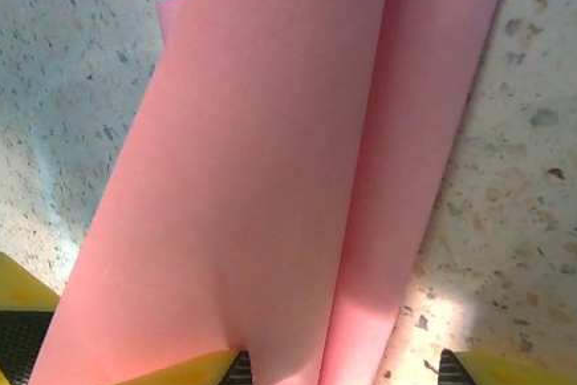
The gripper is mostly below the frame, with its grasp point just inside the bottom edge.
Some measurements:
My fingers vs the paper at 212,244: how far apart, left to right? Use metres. Left: 0.020 metres.
